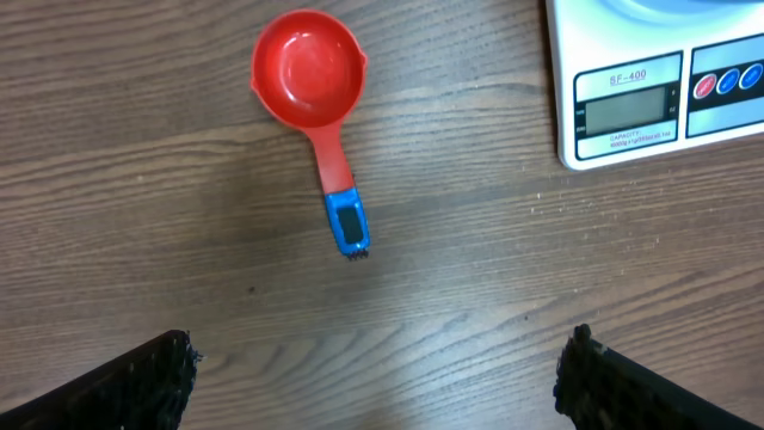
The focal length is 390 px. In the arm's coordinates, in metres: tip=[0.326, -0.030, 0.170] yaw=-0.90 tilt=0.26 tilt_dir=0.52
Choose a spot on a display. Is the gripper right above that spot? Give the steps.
Display: at (629, 109)
Going straight down, the gripper lands at: (372, 213)
Error right in the image ≈ 0.161 m
Error up in the image ≈ 0.070 m
Image right, in the arm's axes = (cos(yaw), sin(yaw)) = (cos(-0.90), sin(-0.90)) = (0.622, -0.783)
Image up, in the arm's axes = (-sin(yaw), cos(yaw)) = (0.783, 0.622)
Move = error right · image right + error up · image up = 0.161 · (0.622, -0.783) + 0.070 · (0.783, 0.622) = (0.155, -0.083) m
Target = tip + move = (0.326, -0.030) + (0.155, -0.083) = (0.481, -0.113) m
Length of the move = √(0.155² + (-0.083)²) = 0.176 m
Lined up (within 0.02 m)? 0.176 ≥ 0.02, so no
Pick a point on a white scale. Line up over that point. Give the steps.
White scale: at (659, 59)
Going straight down, the gripper lands at: (372, 213)
Error right in the image ≈ 0.173 m
Error up in the image ≈ 0.100 m
Image right, in the arm's axes = (cos(yaw), sin(yaw)) = (cos(-0.90), sin(-0.90)) = (0.622, -0.783)
Image up, in the arm's axes = (-sin(yaw), cos(yaw)) = (0.783, 0.622)
Move = error right · image right + error up · image up = 0.173 · (0.622, -0.783) + 0.100 · (0.783, 0.622) = (0.186, -0.073) m
Target = tip + move = (0.326, -0.030) + (0.186, -0.073) = (0.512, -0.103) m
Length of the move = √(0.186² + (-0.073)²) = 0.200 m
Already lined up (within 0.02 m)? 0.200 ≥ 0.02, so no
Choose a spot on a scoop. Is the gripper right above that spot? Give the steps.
Scoop: at (308, 57)
Going straight down, the gripper lands at: (372, 213)
Error right in the image ≈ -0.039 m
Error up in the image ≈ 0.100 m
Image right, in the arm's axes = (cos(yaw), sin(yaw)) = (cos(-0.90), sin(-0.90)) = (0.622, -0.783)
Image up, in the arm's axes = (-sin(yaw), cos(yaw)) = (0.783, 0.622)
Move = error right · image right + error up · image up = -0.039 · (0.622, -0.783) + 0.100 · (0.783, 0.622) = (0.054, 0.093) m
Target = tip + move = (0.326, -0.030) + (0.054, 0.093) = (0.380, 0.063) m
Length of the move = √(0.054² + 0.093²) = 0.108 m
Lined up (within 0.02 m)? 0.108 ≥ 0.02, so no
